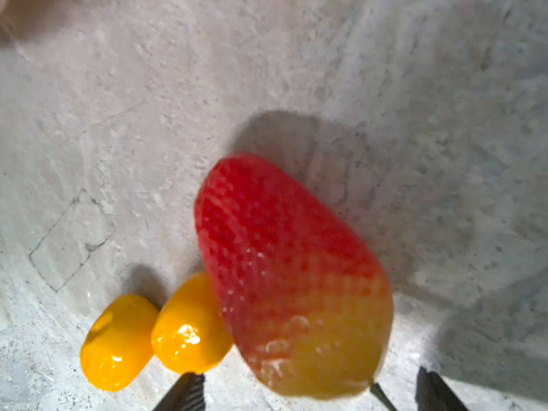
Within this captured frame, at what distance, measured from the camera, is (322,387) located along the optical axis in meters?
0.075

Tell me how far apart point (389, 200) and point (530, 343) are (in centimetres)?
4.8

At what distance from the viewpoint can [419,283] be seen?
0.093 metres

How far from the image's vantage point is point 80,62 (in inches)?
4.56

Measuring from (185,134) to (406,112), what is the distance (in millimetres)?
63

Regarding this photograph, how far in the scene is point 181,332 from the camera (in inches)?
4.23

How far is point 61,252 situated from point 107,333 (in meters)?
0.046

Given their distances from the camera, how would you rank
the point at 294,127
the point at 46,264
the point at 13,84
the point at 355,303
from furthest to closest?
the point at 46,264, the point at 13,84, the point at 294,127, the point at 355,303

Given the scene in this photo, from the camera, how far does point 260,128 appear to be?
0.320 feet

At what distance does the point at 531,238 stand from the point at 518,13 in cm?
4.6

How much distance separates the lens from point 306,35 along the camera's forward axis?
84mm

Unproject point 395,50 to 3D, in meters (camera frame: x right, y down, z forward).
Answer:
(0.027, -0.033, 0.077)

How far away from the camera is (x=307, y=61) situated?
86 millimetres

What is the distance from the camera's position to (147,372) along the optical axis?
0.514ft

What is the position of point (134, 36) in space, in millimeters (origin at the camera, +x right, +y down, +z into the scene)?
(-39, -45, 104)

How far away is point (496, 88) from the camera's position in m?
0.071

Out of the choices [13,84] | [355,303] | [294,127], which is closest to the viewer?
[355,303]

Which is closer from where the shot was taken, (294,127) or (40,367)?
(294,127)

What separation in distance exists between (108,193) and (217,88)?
0.058 metres

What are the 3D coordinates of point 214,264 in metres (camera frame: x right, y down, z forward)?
(-0.014, 0.013, 0.089)

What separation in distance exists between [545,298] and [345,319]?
0.166ft

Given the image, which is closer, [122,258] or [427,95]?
[427,95]

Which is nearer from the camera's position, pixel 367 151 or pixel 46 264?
pixel 367 151
